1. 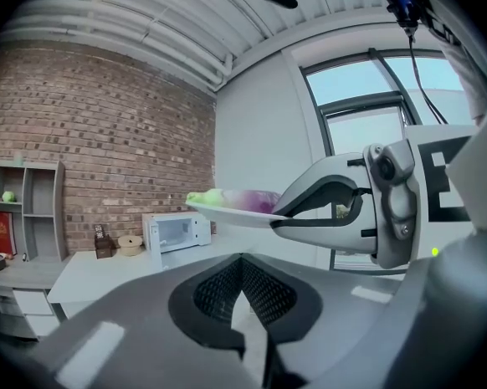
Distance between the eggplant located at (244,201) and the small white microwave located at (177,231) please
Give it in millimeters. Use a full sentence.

A string stretched from the eggplant located at (244,201) to the small white microwave located at (177,231) would measure 1054 mm.

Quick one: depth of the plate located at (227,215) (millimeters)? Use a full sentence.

The plate located at (227,215) is at a depth of 126 mm.

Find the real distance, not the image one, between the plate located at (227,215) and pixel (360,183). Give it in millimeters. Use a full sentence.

The 3D distance between the plate located at (227,215) and pixel (360,183) comes to 127 mm.

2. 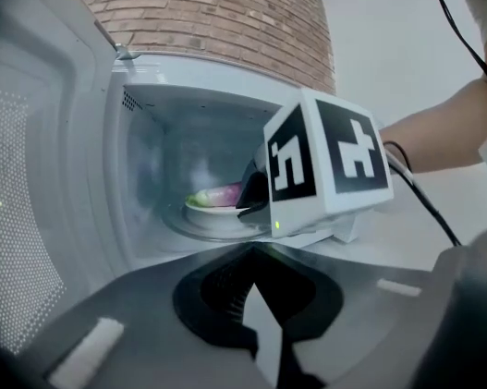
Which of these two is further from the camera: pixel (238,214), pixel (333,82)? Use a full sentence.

Of pixel (238,214) and pixel (333,82), the one sitting further away is pixel (333,82).

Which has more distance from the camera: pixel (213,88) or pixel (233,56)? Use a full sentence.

Between pixel (233,56) and pixel (213,88), the one lying at greater depth is pixel (233,56).

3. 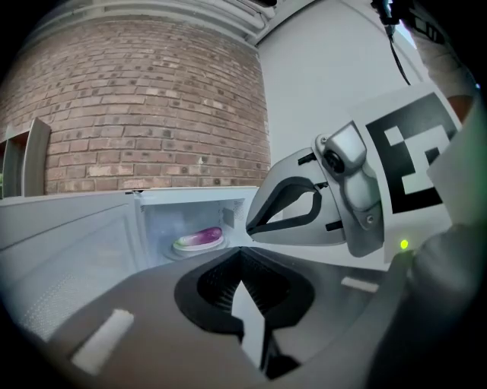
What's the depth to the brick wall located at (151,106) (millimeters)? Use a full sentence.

The distance from the camera to the brick wall located at (151,106) is 370 mm.

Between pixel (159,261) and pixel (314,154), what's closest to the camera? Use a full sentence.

Between pixel (159,261) and pixel (314,154), the one closer to the camera is pixel (314,154).

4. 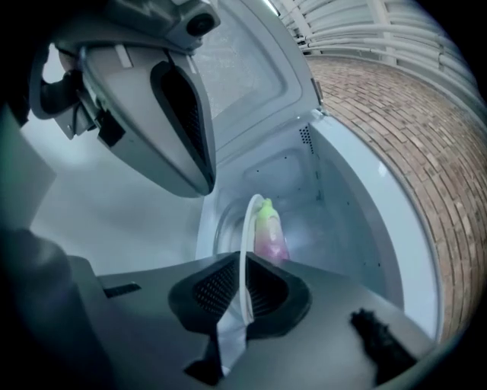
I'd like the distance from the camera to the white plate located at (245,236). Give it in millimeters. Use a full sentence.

The z-distance from the camera to the white plate located at (245,236) is 118 mm.

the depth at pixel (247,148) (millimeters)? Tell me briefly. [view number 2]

The depth of pixel (247,148) is 399 mm.

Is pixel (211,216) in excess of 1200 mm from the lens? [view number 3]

no

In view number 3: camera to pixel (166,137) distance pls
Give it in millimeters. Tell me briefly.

Pixel (166,137) sits 433 mm from the camera.

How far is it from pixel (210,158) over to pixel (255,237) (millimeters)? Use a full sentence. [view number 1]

The vector from pixel (210,158) to pixel (255,237) has a length of 962 mm.

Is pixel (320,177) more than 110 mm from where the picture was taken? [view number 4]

yes

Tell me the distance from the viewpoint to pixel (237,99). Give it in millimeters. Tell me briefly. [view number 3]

From the lens, pixel (237,99) is about 633 mm away.

